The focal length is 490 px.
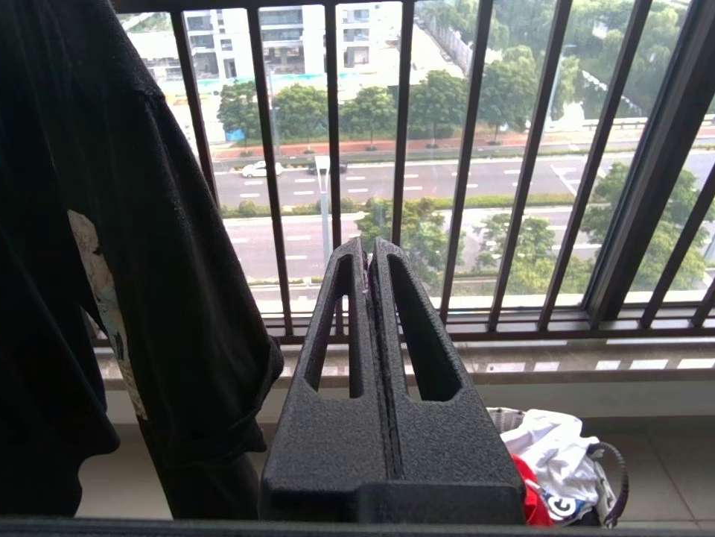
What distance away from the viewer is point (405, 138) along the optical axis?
0.918 meters

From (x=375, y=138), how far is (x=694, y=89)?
570 mm

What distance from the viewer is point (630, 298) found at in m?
1.247

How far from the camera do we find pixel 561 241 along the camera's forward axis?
1.111m

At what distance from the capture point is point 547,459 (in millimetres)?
923

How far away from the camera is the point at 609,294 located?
3.909 feet

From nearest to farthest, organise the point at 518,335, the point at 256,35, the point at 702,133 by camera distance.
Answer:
the point at 256,35
the point at 702,133
the point at 518,335

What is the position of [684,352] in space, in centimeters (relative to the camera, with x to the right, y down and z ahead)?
(78.6, 20.3, 122.9)

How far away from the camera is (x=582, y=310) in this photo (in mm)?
1264

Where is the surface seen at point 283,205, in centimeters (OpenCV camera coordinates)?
(-15.9, -13.2, 101.0)

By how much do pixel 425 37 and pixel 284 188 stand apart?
1.243ft

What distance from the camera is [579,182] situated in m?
1.014

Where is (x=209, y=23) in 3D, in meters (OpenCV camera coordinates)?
(-0.242, -0.398, 0.776)

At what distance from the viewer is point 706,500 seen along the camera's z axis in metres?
1.214

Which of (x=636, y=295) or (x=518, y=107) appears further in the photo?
(x=636, y=295)

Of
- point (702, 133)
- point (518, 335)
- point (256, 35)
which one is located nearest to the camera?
point (256, 35)

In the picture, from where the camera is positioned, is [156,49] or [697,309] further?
[697,309]

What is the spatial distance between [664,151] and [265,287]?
0.873 m

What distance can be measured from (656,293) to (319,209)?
2.666ft

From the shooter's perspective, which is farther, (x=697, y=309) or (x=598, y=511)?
(x=697, y=309)

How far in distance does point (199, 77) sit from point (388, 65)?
0.327 m

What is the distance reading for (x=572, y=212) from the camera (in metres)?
1.050

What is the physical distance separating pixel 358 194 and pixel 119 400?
791 millimetres
